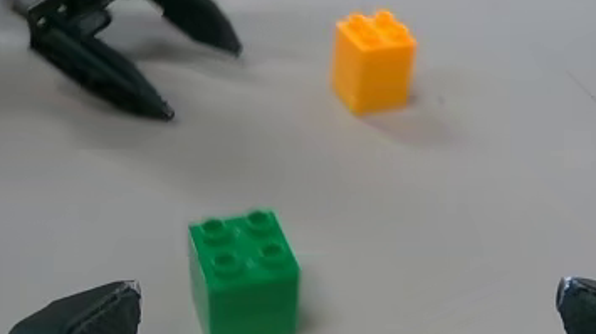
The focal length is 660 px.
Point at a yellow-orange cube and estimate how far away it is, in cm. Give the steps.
Location: (375, 46)
Edge pixels: (374, 15), (374, 111)
Size in pixels = 111 − 15 = 96 px
Actual size ≈ 4.9 cm
Depth = focal length × actual size / size in pixels = 660 × 4.9 / 96 = 33.7 cm
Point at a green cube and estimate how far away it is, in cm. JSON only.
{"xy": [245, 267], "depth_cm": 21.8}
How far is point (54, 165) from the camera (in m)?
0.296
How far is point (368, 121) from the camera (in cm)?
33.4
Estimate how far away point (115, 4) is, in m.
0.398
